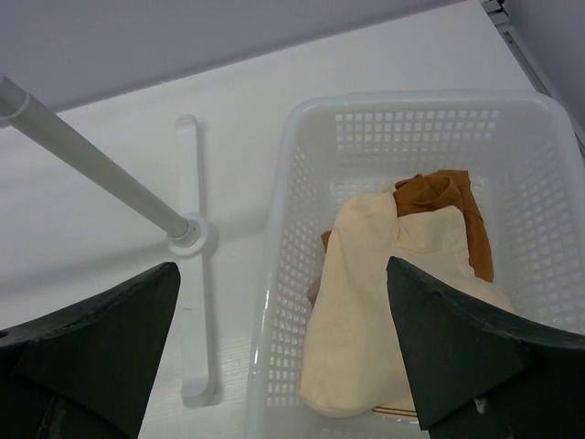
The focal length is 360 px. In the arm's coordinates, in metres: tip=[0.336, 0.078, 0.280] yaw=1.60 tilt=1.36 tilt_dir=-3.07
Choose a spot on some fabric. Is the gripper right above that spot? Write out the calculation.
Fabric: at (352, 374)
Where the gripper would land: (329, 343)
Offset right in the image ≈ 0.018 m
Offset up in the image ≈ -0.026 m
Image right, in the arm's axes = (cos(yaw), sin(yaw)) = (cos(1.60), sin(1.60)) = (-0.029, 1.000)
Image up, in the arm's axes = (-sin(yaw), cos(yaw)) = (-1.000, -0.029)
Move = offset right × image right + offset up × image up = 0.018 × (-0.029, 1.000) + (-0.026) × (-1.000, -0.029) = (0.025, 0.019) m
Target = tip + move = (0.336, 0.078) + (0.025, 0.019) = (0.361, 0.097) m
Length of the move = √(0.025² + 0.019²) = 0.031 m
Lined up (within 0.02 m)? 0.031 ≥ 0.02, so no
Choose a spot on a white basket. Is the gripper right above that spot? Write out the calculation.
White basket: at (350, 144)
Where the gripper would land: (329, 343)
Offset right in the image ≈ 0.035 m
Offset up in the image ≈ 0.214 m
Image right, in the arm's axes = (cos(yaw), sin(yaw)) = (cos(1.60), sin(1.60)) = (-0.029, 1.000)
Image up, in the arm's axes = (-sin(yaw), cos(yaw)) = (-1.000, -0.029)
Move = offset right × image right + offset up × image up = 0.035 × (-0.029, 1.000) + 0.214 × (-1.000, -0.029) = (-0.215, 0.029) m
Target = tip + move = (0.336, 0.078) + (-0.215, 0.029) = (0.121, 0.107) m
Length of the move = √((-0.215)² + 0.029²) = 0.217 m
Lined up (within 0.02 m)? 0.217 ≥ 0.02, so no
